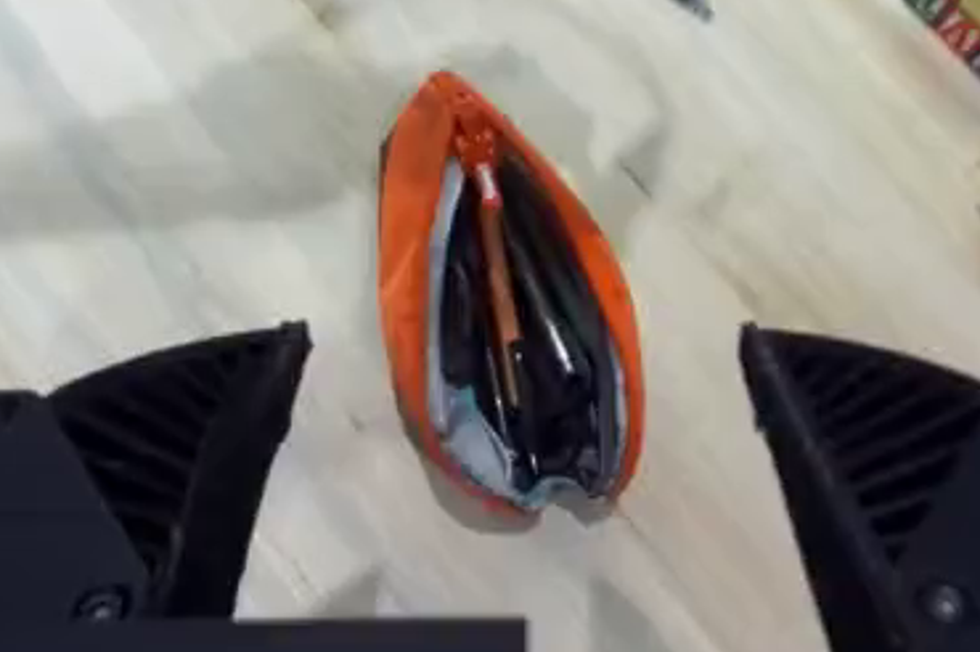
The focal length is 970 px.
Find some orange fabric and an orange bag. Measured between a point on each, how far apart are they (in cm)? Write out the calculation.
Orange fabric: pixel (425, 136), depth ≈ 47.3 cm
Orange bag: pixel (523, 396), depth ≈ 46.8 cm
Gap across the image ≈ 13.5 cm
Depth gap = 47.3 - 46.8 = 0.5 cm
Distance = √(gap across the image² + depth gap²) = √(13.5² + 0.5²) = 13.5 cm
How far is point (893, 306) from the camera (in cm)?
56.3
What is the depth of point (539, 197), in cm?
46.2
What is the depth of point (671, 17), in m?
0.611
